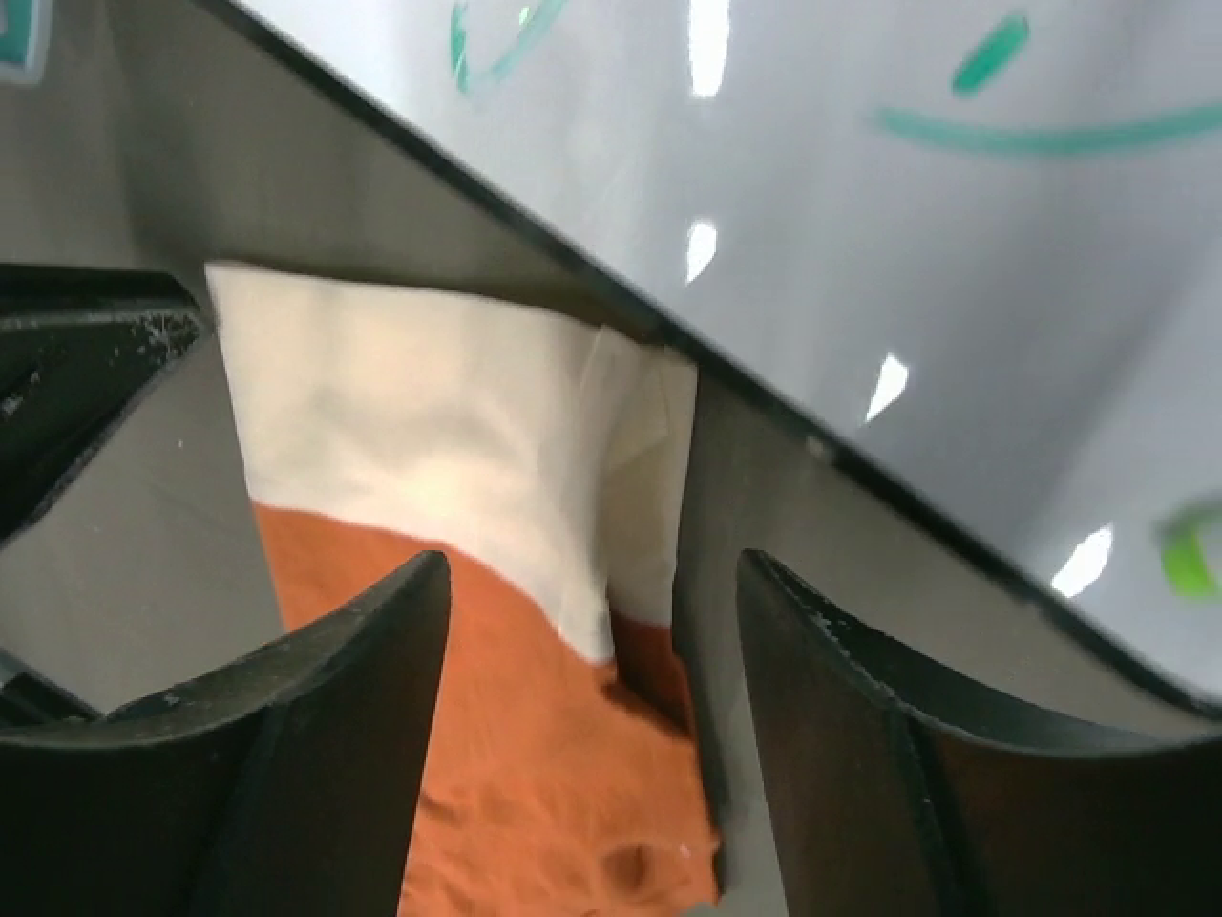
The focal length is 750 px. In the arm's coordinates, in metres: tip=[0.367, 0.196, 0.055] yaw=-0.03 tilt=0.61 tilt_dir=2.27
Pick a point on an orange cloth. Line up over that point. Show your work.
Orange cloth: pixel (562, 807)
Spot straight below the gripper: (669, 480)
Gap right in the image ≈ -0.032 m
Gap up in the image ≈ -0.130 m
Image right, in the arm's axes = (cos(yaw), sin(yaw)) = (cos(-0.03), sin(-0.03)) = (1.000, -0.030)
Image up, in the arm's axes = (-sin(yaw), cos(yaw)) = (0.030, 1.000)
Move = gap right × image right + gap up × image up = -0.032 × (1.000, -0.030) + (-0.130) × (0.030, 1.000) = (-0.036, -0.129) m
New position = tip + move = (0.367, 0.196) + (-0.036, -0.129) = (0.331, 0.067) m
Length of the move = √((-0.036)² + (-0.129)²) = 0.134 m
Lined up before the move (within 0.02 m)? 0.134 ≥ 0.02, so no
